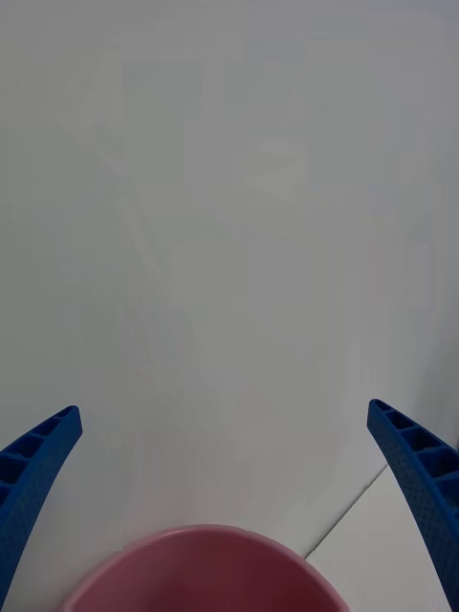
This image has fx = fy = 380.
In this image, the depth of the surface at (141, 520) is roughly 9 inches.
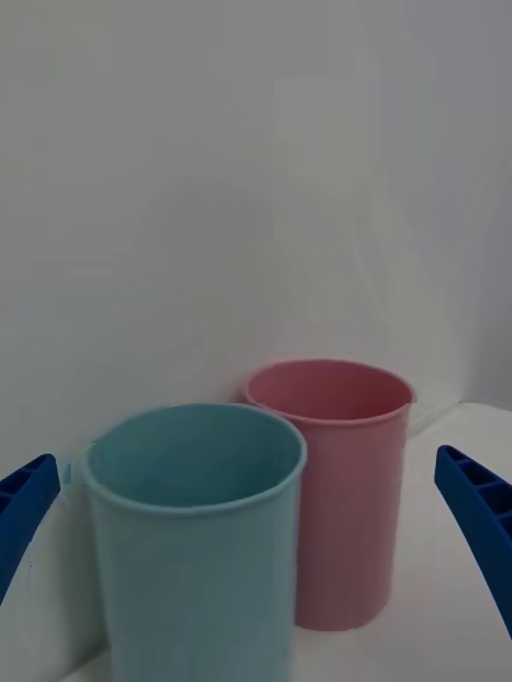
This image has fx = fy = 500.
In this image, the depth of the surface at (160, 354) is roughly 17 inches.
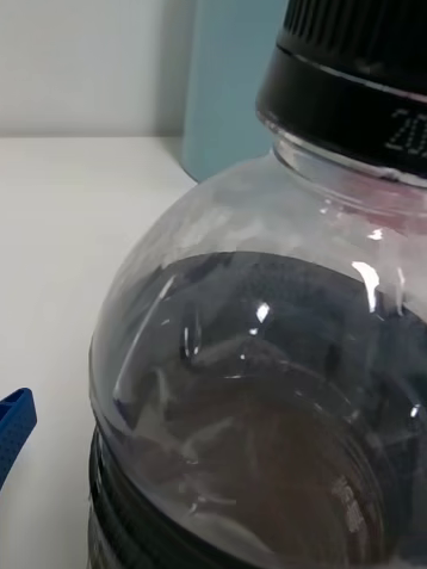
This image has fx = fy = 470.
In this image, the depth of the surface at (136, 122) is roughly 18 inches.
